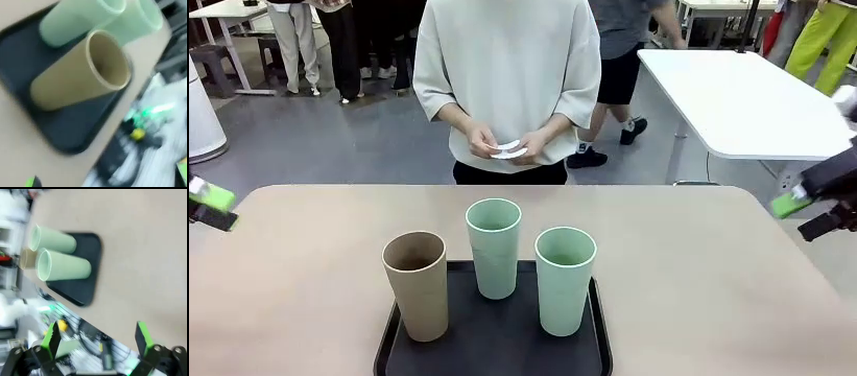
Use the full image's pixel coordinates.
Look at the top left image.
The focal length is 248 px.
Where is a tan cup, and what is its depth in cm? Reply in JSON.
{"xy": [79, 72], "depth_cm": 32.4}
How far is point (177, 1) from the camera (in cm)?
215.0
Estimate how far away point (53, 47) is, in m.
0.489
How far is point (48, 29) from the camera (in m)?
0.459
